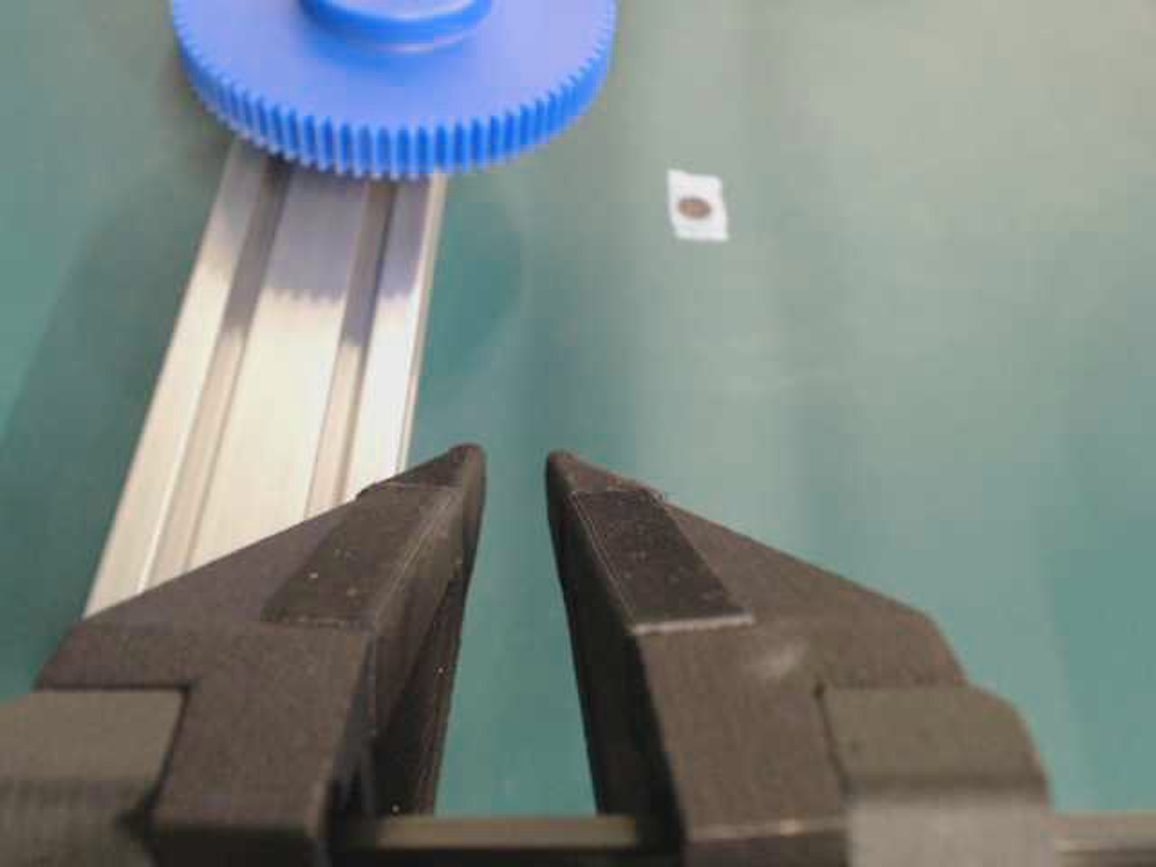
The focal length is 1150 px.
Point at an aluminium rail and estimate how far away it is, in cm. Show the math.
Position in the image: (291, 362)
Opposite edges: (165, 364), (411, 441)
Span in the image = sqrt((411 - 165)**2 + (441 - 364)**2) = 258 px
Physical span ~ 6.8 cm
Depth = focal length * physical span / span in the image = 1150 * 6.8 / 258 = 30.3 cm
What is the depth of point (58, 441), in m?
0.30
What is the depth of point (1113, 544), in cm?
31.4
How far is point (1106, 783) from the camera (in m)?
0.27
